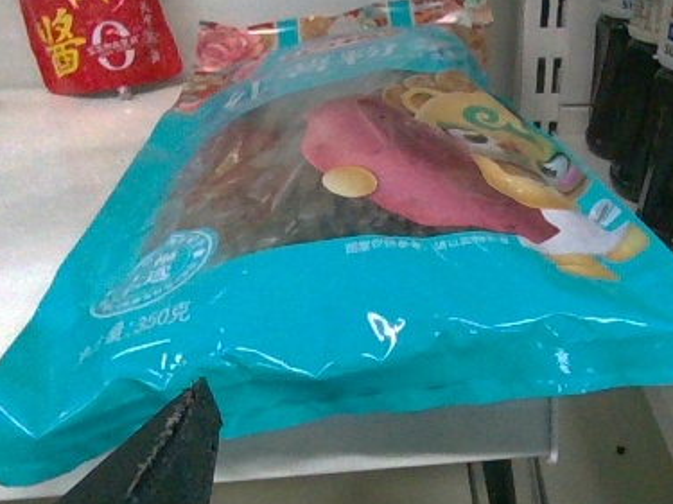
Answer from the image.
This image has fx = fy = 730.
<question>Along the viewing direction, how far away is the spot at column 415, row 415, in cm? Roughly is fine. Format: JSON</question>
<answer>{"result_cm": 23}</answer>
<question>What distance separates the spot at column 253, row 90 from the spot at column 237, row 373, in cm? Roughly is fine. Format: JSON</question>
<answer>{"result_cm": 23}</answer>
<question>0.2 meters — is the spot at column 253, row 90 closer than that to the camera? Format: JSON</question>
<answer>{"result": false}</answer>
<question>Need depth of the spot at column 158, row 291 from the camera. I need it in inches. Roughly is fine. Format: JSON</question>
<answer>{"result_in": 9}</answer>
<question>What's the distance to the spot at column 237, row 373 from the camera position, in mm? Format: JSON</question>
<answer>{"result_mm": 196}</answer>
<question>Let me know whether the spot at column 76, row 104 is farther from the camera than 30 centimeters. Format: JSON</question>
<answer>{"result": true}</answer>
